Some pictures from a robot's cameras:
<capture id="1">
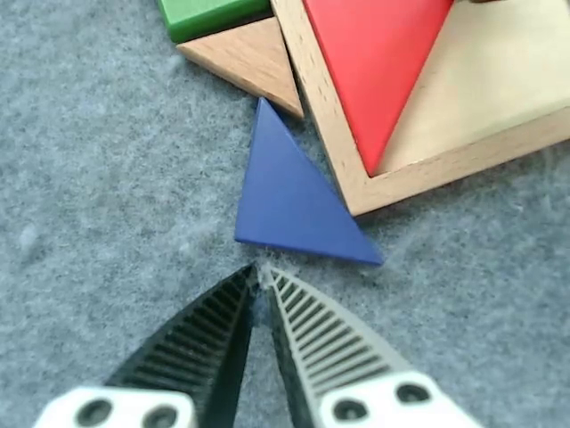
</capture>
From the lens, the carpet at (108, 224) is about fourteen centimetres away.
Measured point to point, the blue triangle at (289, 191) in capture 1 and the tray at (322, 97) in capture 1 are three centimetres apart.
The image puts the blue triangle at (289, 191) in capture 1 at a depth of thirteen centimetres.
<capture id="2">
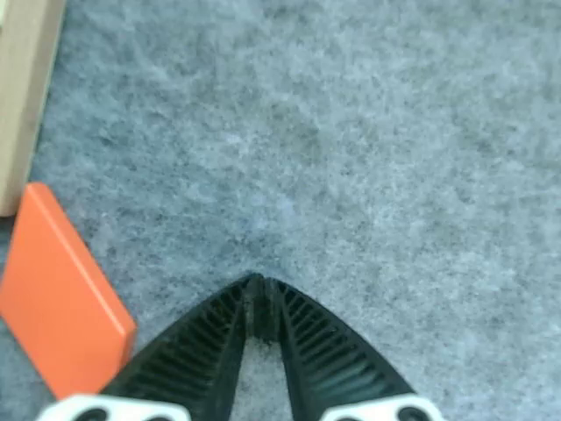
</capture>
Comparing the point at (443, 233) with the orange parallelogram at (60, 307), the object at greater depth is the point at (443, 233).
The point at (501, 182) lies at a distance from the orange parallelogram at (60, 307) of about fifteen centimetres.
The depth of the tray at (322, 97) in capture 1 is thirteen centimetres.
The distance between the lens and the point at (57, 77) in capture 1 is fourteen centimetres.
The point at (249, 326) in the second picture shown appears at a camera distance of twelve centimetres.
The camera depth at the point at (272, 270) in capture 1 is thirteen centimetres.
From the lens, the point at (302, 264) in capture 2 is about fourteen centimetres away.
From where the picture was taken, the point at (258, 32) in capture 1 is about thirteen centimetres away.
